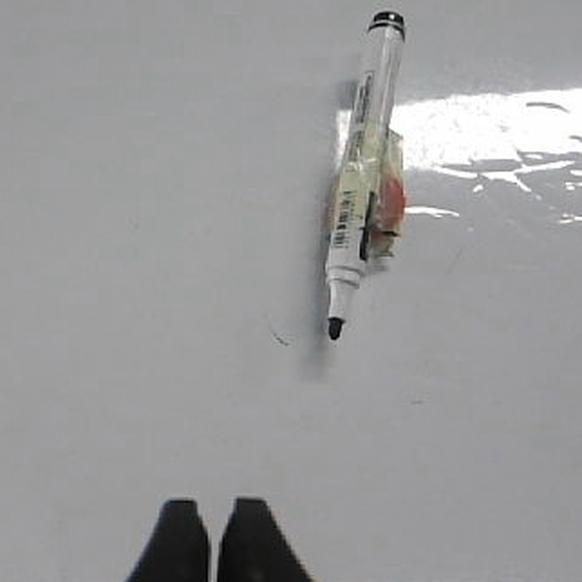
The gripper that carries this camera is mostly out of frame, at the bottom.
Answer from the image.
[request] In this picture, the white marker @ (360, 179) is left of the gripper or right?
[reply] right
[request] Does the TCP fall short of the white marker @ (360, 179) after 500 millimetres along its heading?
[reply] no
